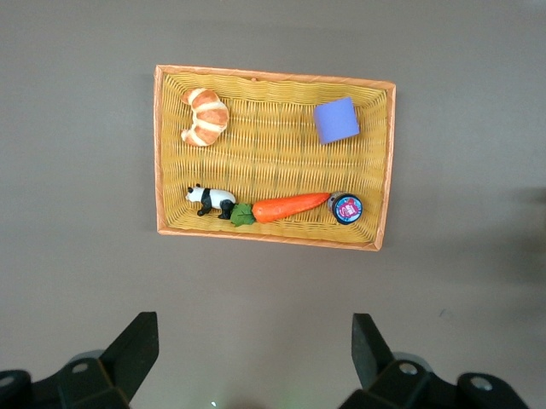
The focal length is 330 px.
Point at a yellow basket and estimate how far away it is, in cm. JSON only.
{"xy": [268, 155], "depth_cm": 61.3}
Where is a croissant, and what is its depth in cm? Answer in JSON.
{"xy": [211, 115], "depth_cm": 55.5}
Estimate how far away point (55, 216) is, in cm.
64.4
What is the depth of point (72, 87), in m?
0.60
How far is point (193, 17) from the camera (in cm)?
58.3
